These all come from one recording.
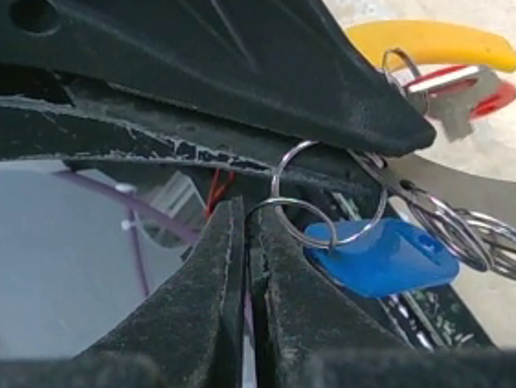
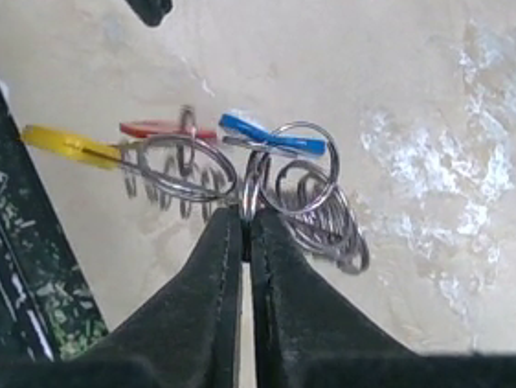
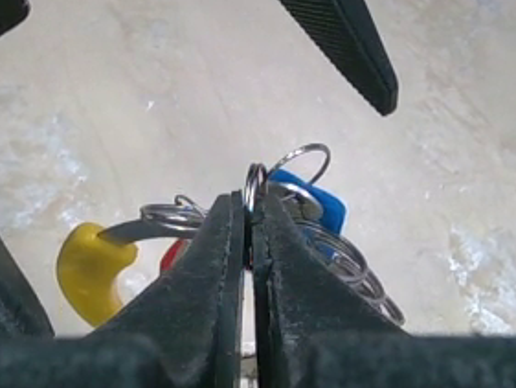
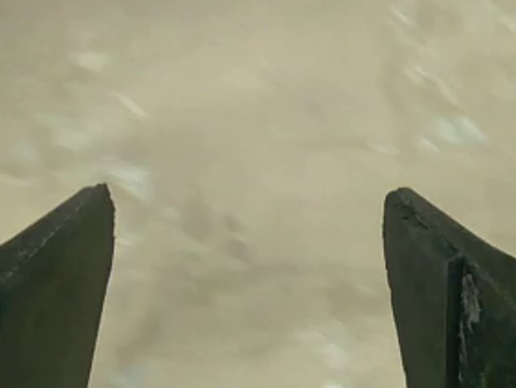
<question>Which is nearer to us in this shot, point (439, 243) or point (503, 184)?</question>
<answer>point (439, 243)</answer>
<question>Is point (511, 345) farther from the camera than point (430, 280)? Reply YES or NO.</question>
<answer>NO</answer>
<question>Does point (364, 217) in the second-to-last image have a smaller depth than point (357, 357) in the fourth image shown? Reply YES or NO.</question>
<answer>NO</answer>
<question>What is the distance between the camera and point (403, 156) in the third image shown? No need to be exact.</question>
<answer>0.52 m</answer>
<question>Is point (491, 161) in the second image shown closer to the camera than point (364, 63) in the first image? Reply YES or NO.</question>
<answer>NO</answer>
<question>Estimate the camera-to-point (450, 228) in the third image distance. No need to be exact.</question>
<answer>0.49 m</answer>
